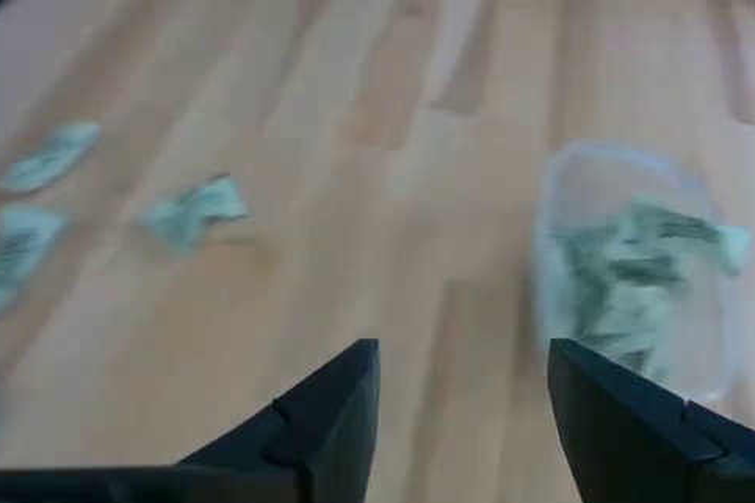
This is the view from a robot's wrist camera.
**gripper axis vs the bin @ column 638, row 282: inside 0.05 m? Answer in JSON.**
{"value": false}

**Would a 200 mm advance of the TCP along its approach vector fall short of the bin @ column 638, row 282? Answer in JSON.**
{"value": false}

